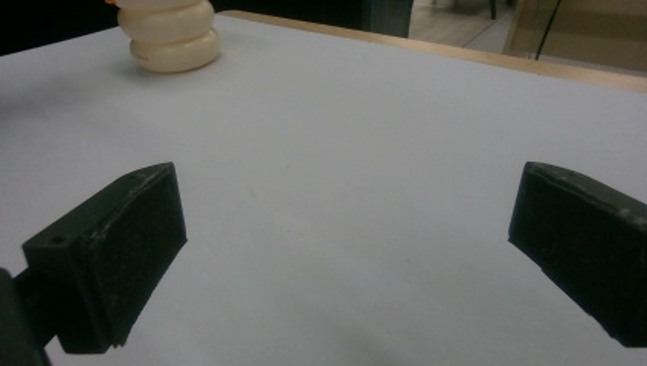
Prompt: What is the distance between the camera and the point at (458, 90)?
Response: 318 mm.

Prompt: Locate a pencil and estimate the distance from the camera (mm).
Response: Not visible.

Prompt: Give a pixel on a cream holder, and its distance along the optical axis in mm.
Response: (170, 35), 351 mm

